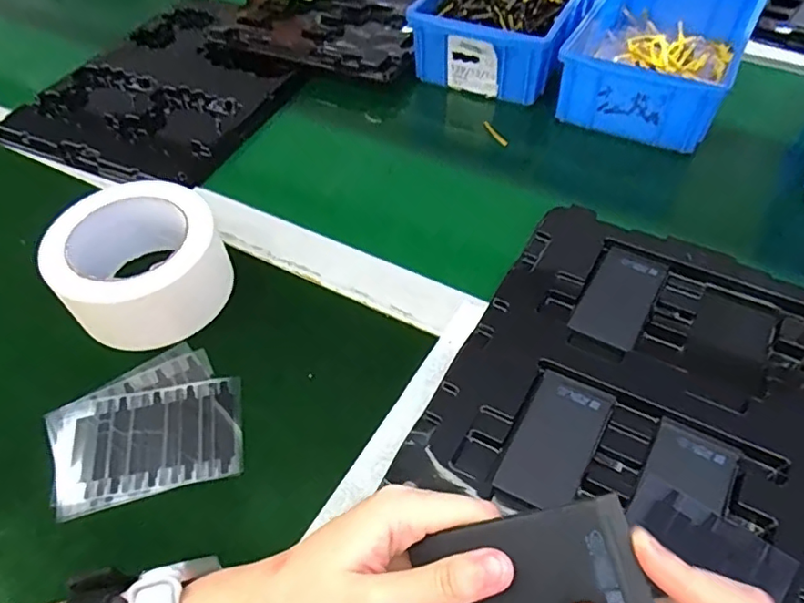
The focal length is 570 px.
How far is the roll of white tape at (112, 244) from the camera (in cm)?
40.0
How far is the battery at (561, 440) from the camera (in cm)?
33.0
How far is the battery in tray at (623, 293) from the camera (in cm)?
39.2
